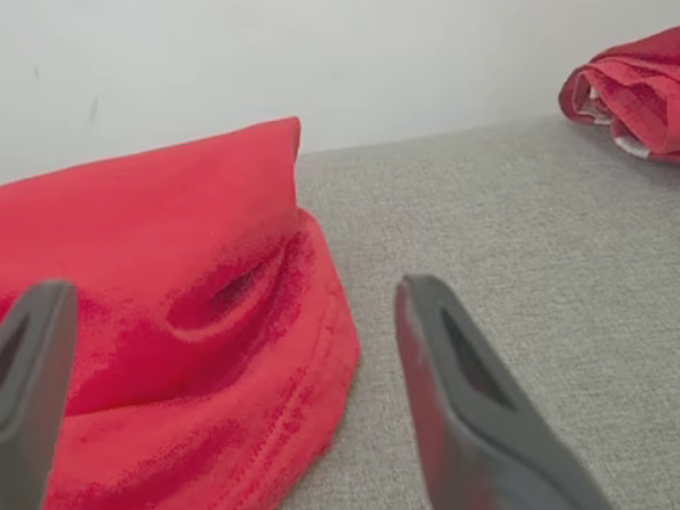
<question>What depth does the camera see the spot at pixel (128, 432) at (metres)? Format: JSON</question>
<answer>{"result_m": 0.210}</answer>
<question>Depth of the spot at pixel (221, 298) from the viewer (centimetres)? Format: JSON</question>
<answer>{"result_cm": 26.4}</answer>
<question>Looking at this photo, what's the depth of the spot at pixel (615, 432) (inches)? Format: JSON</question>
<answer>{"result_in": 9.4}</answer>
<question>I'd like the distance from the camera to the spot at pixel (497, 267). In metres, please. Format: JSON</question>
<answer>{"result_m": 0.316}</answer>
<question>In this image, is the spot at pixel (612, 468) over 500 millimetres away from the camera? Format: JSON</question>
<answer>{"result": false}</answer>
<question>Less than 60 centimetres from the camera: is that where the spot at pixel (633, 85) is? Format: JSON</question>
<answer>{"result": true}</answer>
